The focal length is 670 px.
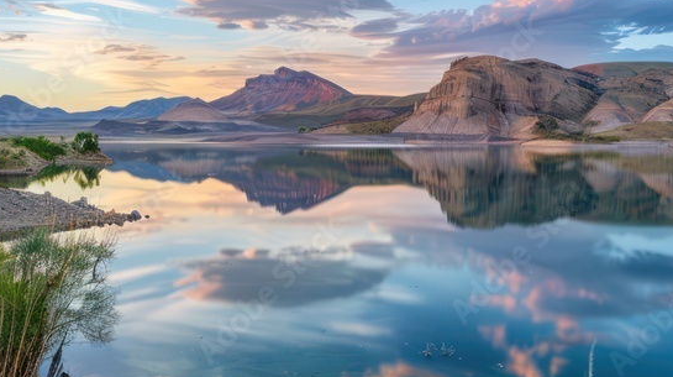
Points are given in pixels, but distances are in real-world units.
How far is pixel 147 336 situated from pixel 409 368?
4513 millimetres

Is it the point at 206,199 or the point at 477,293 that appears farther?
the point at 206,199

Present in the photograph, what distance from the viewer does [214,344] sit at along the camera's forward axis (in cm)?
1071

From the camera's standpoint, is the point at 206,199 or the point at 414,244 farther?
the point at 206,199

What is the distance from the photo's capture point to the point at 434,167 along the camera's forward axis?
5490 centimetres

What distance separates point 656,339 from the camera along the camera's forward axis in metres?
10.5

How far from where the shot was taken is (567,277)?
14.9m

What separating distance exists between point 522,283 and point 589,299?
5.52ft

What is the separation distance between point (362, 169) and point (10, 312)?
44.7 metres

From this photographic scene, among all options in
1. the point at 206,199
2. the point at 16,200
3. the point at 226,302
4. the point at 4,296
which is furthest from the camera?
the point at 206,199

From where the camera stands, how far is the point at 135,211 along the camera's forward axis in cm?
2554

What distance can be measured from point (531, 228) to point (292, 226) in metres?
8.21

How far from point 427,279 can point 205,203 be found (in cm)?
1716

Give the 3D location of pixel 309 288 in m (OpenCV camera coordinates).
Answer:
(-0.56, 2.13, 14.20)

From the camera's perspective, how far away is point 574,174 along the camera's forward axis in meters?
44.1

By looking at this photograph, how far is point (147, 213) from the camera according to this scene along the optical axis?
86.0 ft

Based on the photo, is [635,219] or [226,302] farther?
[635,219]

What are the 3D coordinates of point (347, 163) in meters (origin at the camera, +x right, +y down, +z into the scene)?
(1.06, -2.09, 58.58)

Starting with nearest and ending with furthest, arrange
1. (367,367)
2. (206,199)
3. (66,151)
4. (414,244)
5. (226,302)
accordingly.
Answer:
(367,367) → (226,302) → (414,244) → (206,199) → (66,151)

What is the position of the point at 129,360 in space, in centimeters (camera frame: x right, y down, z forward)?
(-306, 256, 1009)

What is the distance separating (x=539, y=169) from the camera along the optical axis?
50.2 m

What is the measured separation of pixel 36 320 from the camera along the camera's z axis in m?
6.95

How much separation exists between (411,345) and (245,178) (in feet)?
113
